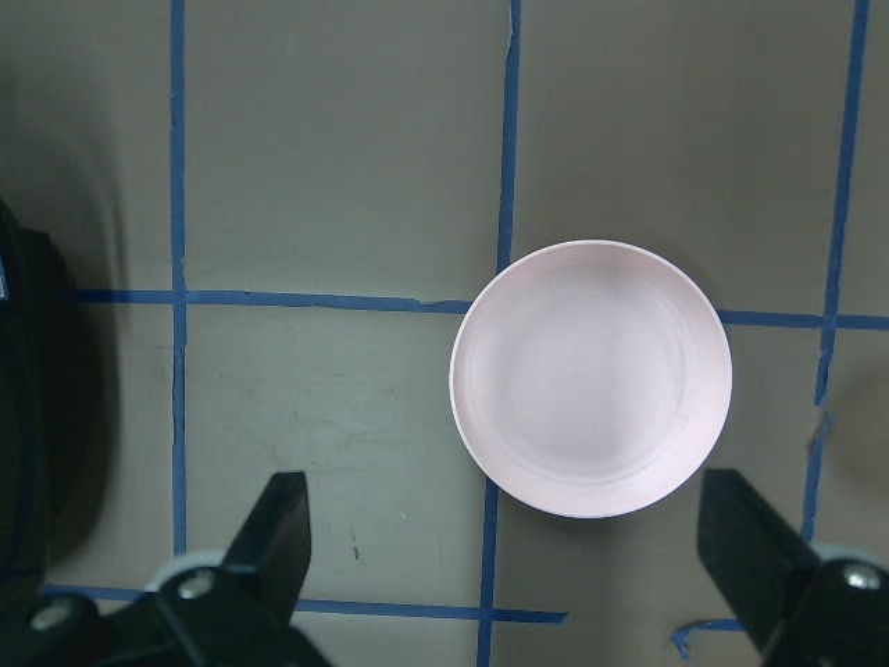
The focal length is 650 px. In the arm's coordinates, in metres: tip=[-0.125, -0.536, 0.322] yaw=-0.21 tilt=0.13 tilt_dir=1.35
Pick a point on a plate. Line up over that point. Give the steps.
Plate: at (591, 360)
Where the gripper would land: (481, 353)
Offset right in the image ≈ 0.078 m
Offset up in the image ≈ -0.008 m
Image right, in the arm's axes = (cos(yaw), sin(yaw)) = (cos(-0.21), sin(-0.21)) = (0.978, -0.208)
Image up, in the arm's axes = (-sin(yaw), cos(yaw)) = (0.208, 0.978)
Move = offset right × image right + offset up × image up = 0.078 × (0.978, -0.208) + (-0.008) × (0.208, 0.978) = (0.075, -0.024) m
Goal = tip + move = (-0.125, -0.536) + (0.075, -0.024) = (-0.050, -0.560) m
Distance to move = √(0.075² + (-0.024)²) = 0.079 m
Already lined up (within 0.02 m)? 0.079 ≥ 0.02, so no
